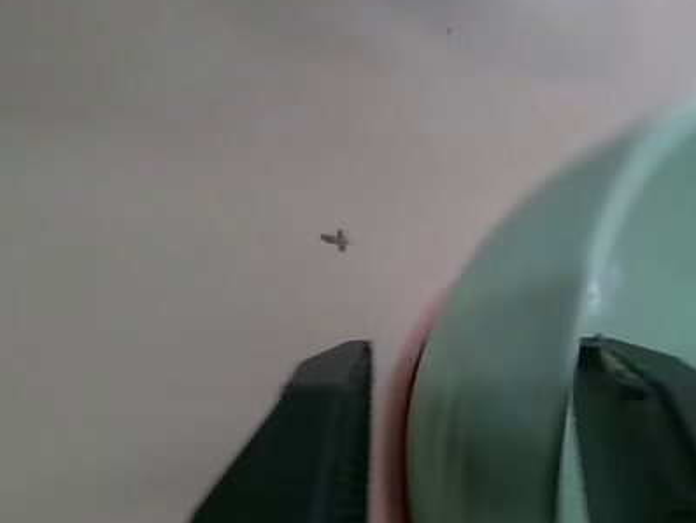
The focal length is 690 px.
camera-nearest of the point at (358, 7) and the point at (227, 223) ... The point at (227, 223).
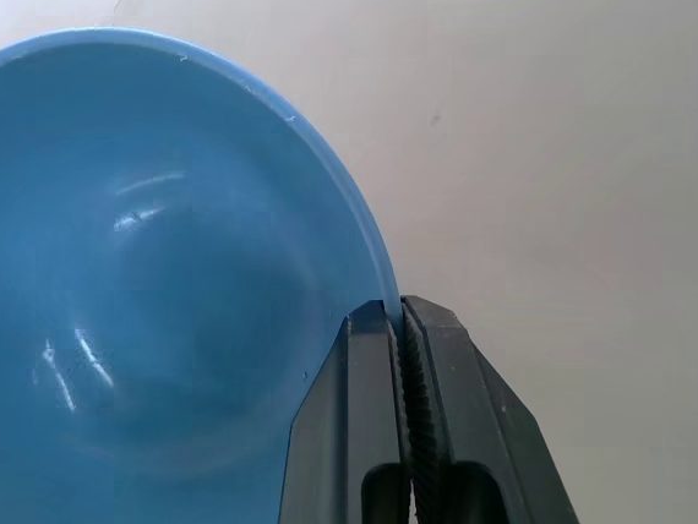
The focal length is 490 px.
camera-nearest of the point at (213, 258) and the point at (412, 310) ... The point at (412, 310).
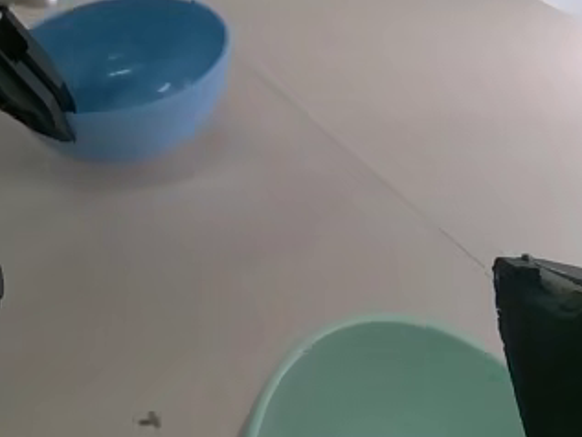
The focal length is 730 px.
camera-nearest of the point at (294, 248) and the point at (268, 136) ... The point at (294, 248).
